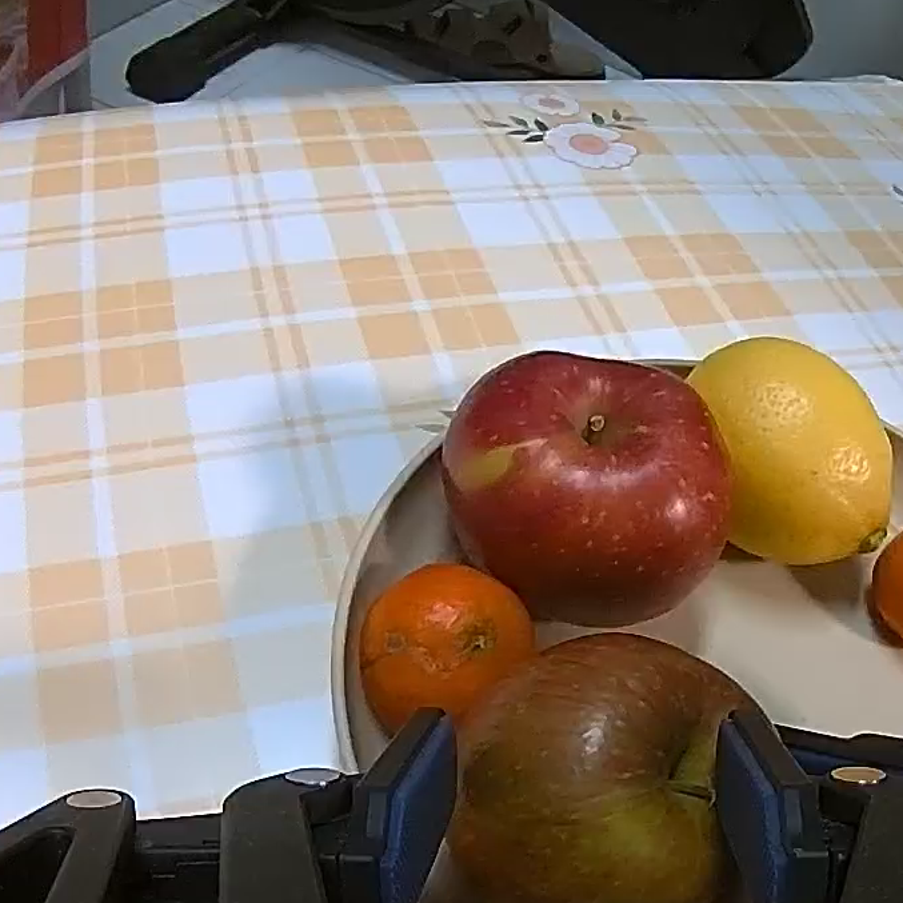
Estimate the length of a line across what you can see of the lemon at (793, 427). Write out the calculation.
Actual size ≈ 5.9 cm
Endpoints: (770, 337), (828, 560)
Size in the image = √((828 - 770)² + (560 - 337)²) = 230 px
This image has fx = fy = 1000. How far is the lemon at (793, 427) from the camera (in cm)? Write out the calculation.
Distance = focal length × actual size / size in the image = 1000 × 5.9 / 230 = 25.7 cm
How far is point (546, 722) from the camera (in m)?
0.150
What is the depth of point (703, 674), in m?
0.163
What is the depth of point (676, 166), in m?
0.401
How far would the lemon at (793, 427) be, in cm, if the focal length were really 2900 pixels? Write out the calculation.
Distance = focal length × actual size / size in the image = 2900 × 5.9 / 230 = 74.4 cm
